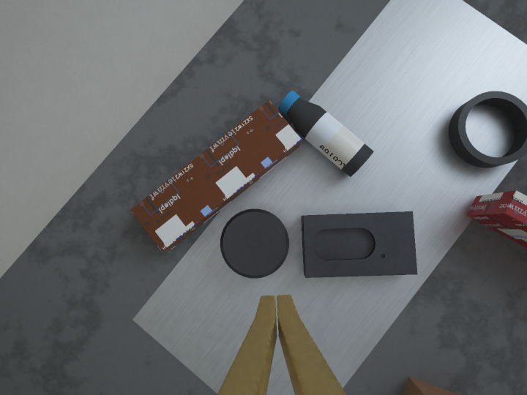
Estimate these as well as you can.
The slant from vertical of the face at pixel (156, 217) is 90°.
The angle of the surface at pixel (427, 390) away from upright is 0°.
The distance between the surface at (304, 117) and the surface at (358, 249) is 176 mm.
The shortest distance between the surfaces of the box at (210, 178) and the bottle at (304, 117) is 6 mm.
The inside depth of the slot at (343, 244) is 8 mm.
